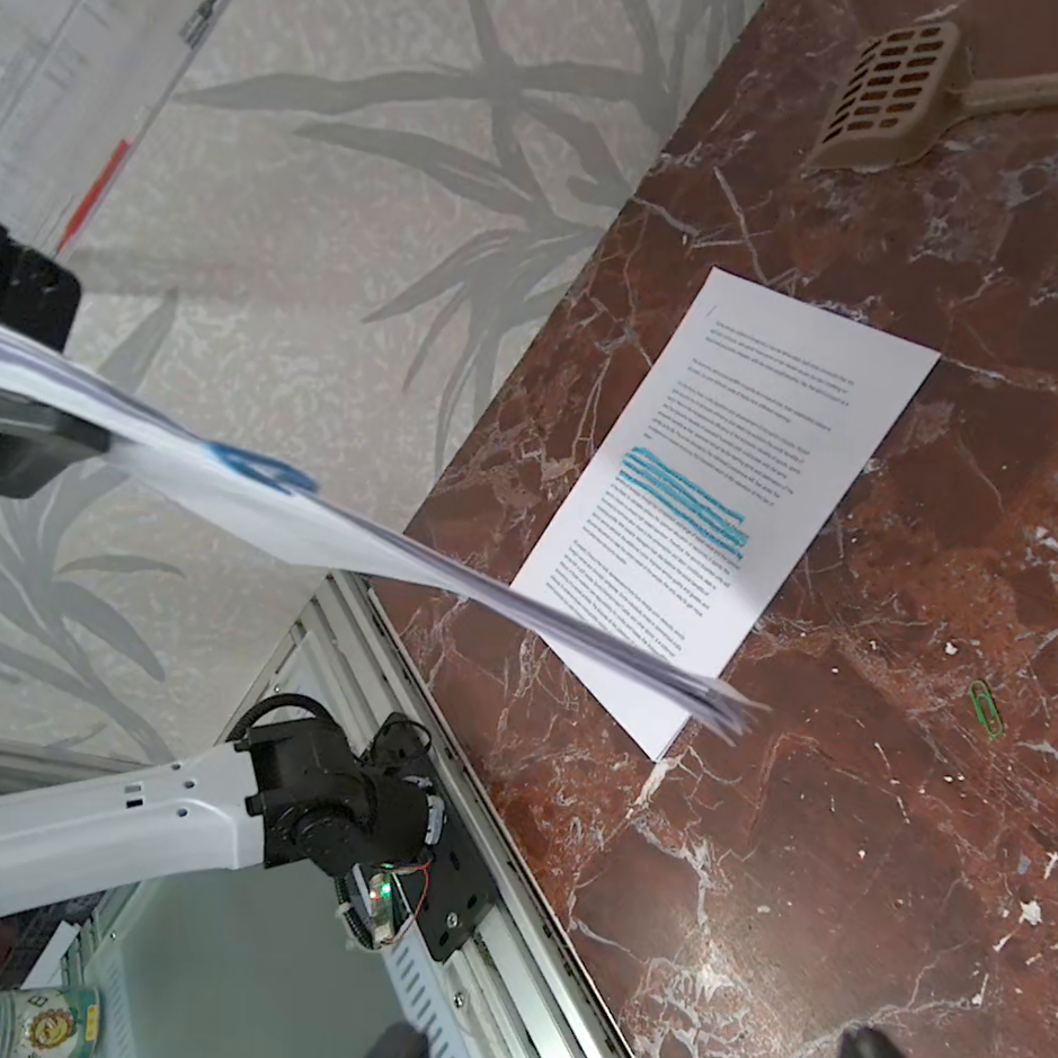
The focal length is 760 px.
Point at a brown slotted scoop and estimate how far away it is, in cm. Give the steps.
Position in the image: (910, 91)
Endpoints: (930, 23), (961, 121)
Size in pixels = √((961 − 930)² + (121 − 23)²) = 103 px
Actual size ≈ 6.6 cm
Distance = focal length × actual size / size in pixels = 760 × 6.6 / 103 = 48.7 cm
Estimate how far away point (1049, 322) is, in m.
0.433
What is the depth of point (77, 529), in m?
0.668
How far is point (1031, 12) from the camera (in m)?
0.499
